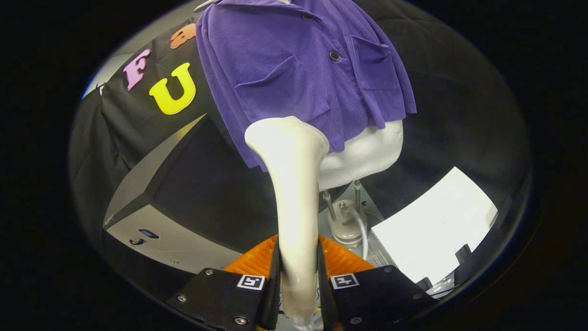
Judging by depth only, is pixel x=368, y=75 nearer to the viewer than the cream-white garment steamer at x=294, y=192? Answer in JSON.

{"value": false}

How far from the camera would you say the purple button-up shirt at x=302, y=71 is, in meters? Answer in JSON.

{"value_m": 0.239}

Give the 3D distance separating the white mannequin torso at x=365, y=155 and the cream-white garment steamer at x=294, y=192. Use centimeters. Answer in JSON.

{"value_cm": 27.9}

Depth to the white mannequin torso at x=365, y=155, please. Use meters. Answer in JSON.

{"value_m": 0.341}

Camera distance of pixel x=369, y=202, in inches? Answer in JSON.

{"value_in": 42.2}

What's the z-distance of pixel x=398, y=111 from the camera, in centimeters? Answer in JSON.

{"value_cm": 28.6}

